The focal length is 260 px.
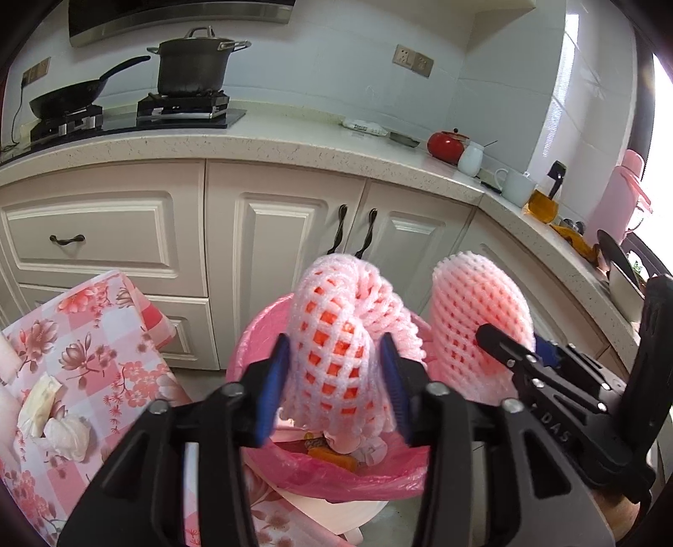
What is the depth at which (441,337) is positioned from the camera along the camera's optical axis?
18.3cm

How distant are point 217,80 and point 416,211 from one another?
58.9 cm

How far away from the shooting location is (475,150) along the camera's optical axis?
651 millimetres

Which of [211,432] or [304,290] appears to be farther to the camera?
[304,290]

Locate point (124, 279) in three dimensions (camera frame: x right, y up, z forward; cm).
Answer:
(-34.4, -0.4, 32.0)

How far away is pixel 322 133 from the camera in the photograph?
52.3 centimetres

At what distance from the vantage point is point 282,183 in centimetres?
42.6

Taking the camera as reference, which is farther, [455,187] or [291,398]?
[455,187]

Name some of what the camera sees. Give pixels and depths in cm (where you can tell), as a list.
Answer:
- rolled pink foam fruit net (336, 337)
- pink floral cloth (92, 349)
- open trash bin (260, 337): 26.0 cm

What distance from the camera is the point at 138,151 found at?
0.947 ft

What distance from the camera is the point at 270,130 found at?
0.42 metres

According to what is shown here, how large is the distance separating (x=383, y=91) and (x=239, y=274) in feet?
2.86

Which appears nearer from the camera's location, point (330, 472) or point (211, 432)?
point (211, 432)

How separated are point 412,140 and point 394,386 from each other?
3.254ft

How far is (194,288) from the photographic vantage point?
52.7 centimetres

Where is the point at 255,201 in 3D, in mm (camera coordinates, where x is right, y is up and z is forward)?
(-144, 137, 441)

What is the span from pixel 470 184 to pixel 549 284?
0.952 feet

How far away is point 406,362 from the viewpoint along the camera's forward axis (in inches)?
3.79
